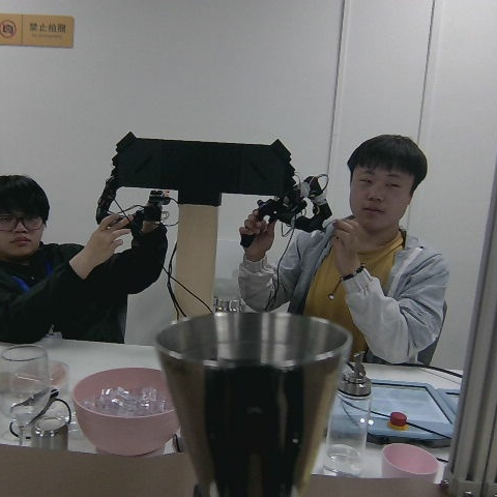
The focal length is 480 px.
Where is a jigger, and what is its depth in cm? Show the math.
Position in the image: (253, 377)
Opposite edges: (174, 404), (331, 404)
Span in the image = 331 - 174 = 157 px
Physical span ~ 6.9 cm
Depth = focal length * physical span / span in the image = 480 * 6.9 / 157 = 21.1 cm
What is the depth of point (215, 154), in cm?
112.4
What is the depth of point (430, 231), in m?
2.447
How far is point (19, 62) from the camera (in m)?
2.391
